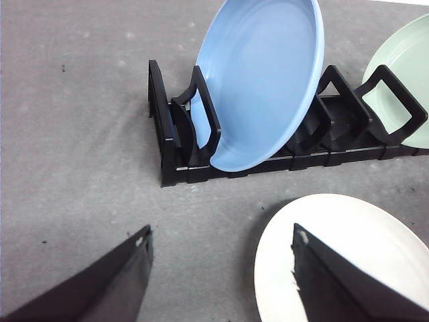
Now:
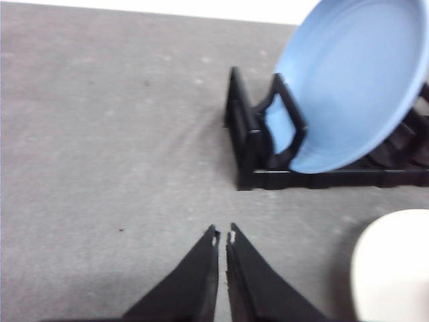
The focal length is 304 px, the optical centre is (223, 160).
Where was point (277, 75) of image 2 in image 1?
[195, 68]
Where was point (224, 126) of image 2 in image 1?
[150, 116]
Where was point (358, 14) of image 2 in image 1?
[268, 11]
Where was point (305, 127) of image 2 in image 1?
[218, 130]
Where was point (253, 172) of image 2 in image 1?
[174, 170]
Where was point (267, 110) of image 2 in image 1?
[189, 100]
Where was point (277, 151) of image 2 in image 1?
[199, 145]
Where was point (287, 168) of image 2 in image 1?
[207, 164]
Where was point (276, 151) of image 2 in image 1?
[198, 144]
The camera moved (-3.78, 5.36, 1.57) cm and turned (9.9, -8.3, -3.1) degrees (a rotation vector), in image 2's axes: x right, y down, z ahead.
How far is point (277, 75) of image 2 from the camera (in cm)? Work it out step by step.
Match in image 1: (195, 68)
Lens distortion: small
Corrected for the turn = (195, 68) rotated by (-9.9, 8.3, 3.1) degrees = (243, 123)
Disparity in y = 123 − 75 = 48 px
Pixels from centre = 123 − 160 = -37 px
Depth = (focal length × move down − pixels from centre × move ahead) / disparity = (304 × 5.36 − (-37) × 1.57) / 48 = (1629.44 − (-58.09)) / 48 = 1687.53 / 48 = 35.2 cm
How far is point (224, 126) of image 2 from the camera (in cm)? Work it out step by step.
Match in image 1: (150, 116)
Lens distortion: small
Corrected for the turn = (150, 116) rotated by (-9.9, 8.3, 3.1) degrees = (197, 167)
Disparity in y = 167 − 126 = 41 px
Pixels from centre = 167 − 160 = 7 px
Depth = (focal length × move down − pixels from centre × move ahead) / disparity = (304 × 5.36 − 7 × 1.57) / 41 = (1629.44 − 10.99) / 41 = 1618.45 / 41 = 39.5 cm
